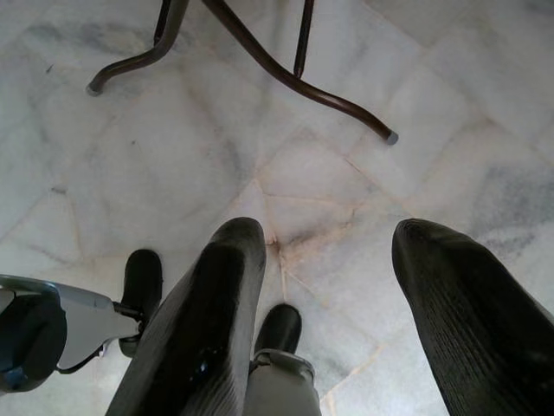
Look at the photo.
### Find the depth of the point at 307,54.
72.9 centimetres

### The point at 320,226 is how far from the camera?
67.0 centimetres

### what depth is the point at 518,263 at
64.8 centimetres

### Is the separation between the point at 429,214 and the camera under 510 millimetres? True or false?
False

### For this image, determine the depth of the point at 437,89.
70.6 centimetres

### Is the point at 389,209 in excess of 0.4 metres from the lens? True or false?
True

